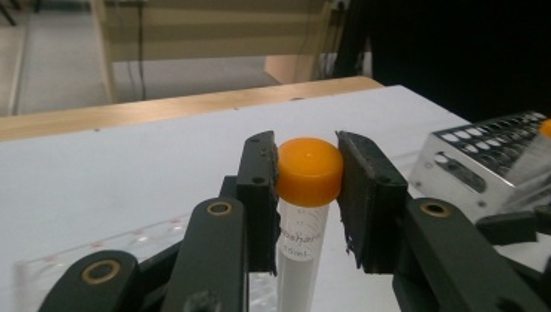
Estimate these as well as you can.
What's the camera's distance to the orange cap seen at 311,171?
Approximately 8.7 cm.
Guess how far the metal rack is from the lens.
Approximately 34.9 cm.
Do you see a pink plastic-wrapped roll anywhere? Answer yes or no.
No.
